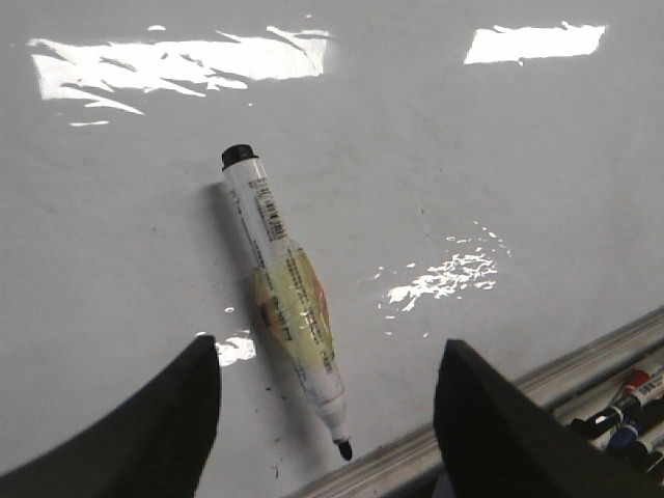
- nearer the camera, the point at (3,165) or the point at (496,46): point at (3,165)
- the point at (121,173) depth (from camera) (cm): 19.5
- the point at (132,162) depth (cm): 19.7
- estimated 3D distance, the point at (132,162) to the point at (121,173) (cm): 0.6
